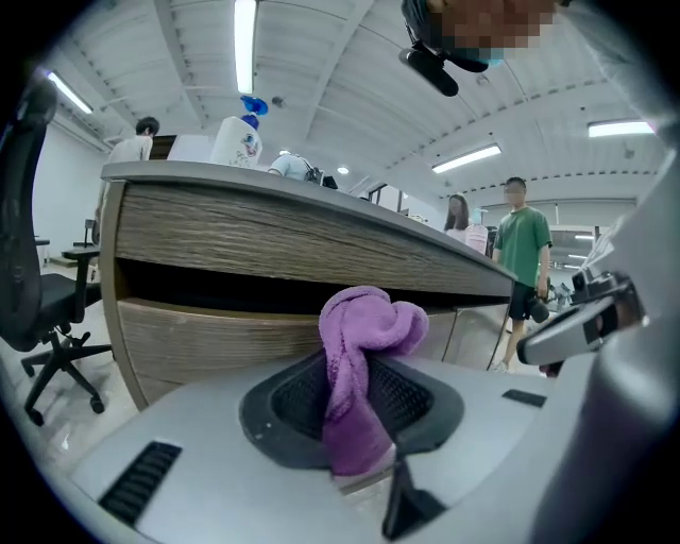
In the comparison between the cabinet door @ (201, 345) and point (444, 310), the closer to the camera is the cabinet door @ (201, 345).
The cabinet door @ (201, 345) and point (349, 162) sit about 3.460 m from each other.
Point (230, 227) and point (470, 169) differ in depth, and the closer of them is point (230, 227).
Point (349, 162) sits 2.766 m from the camera.
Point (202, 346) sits 0.082 m from the camera.
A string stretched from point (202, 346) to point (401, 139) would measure 3.225 m.
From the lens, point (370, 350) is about 0.091 m away.
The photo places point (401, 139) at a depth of 2.142 m.
